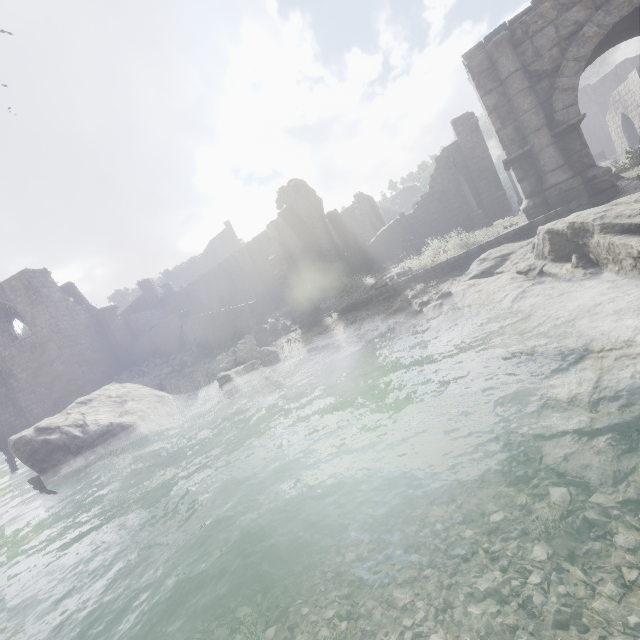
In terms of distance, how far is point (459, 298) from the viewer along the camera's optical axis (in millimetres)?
9375

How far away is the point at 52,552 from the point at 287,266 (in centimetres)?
1278

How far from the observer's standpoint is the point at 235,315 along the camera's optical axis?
1905 centimetres

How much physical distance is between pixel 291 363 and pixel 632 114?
34.9 meters

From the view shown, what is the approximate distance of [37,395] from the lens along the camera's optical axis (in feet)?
80.7

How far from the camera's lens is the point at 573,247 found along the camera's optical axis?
6707mm

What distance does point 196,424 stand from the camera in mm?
13320

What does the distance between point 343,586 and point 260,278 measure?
1066 inches

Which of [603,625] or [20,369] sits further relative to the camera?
[20,369]

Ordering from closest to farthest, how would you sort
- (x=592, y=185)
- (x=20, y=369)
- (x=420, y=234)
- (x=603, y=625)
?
(x=603, y=625), (x=592, y=185), (x=420, y=234), (x=20, y=369)

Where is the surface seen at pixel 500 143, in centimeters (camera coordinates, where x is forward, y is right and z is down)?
(1091, 616, -602)

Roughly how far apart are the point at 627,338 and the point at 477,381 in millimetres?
2527

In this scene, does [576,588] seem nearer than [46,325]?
Yes

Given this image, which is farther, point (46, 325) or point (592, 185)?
point (46, 325)

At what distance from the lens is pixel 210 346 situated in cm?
2108

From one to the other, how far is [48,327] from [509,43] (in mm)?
31091

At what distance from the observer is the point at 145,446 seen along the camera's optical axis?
11.7m

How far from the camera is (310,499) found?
5863 mm

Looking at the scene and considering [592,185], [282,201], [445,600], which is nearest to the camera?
[445,600]

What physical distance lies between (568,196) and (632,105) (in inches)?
1050

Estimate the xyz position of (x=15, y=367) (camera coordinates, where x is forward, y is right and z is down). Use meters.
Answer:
(24.52, -23.33, 3.64)

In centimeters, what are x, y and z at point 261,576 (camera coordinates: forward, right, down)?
(471, -86, 378)

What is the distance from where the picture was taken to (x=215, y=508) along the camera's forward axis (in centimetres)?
723
